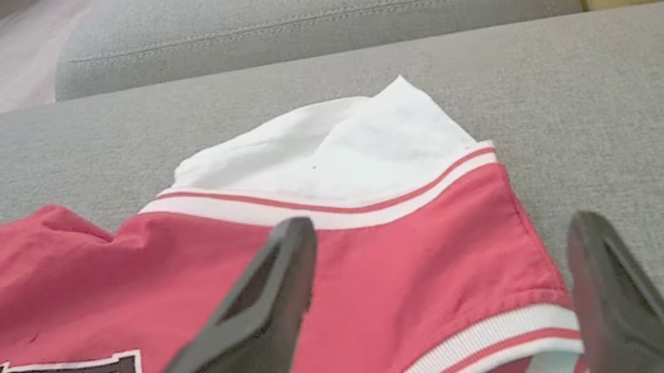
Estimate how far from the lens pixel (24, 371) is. The estimated depth of pixel (24, 371) from the camera is 9.6 inches.
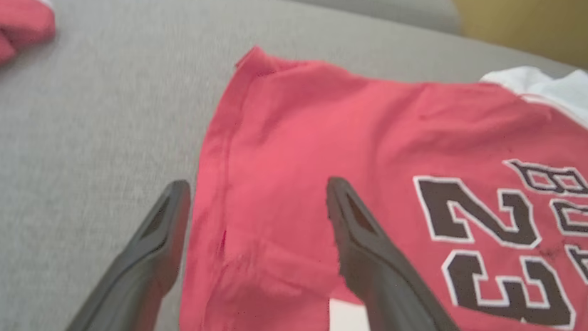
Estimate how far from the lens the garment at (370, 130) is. The estimated depth of the garment at (370, 130) from the camera is 9.4 inches.
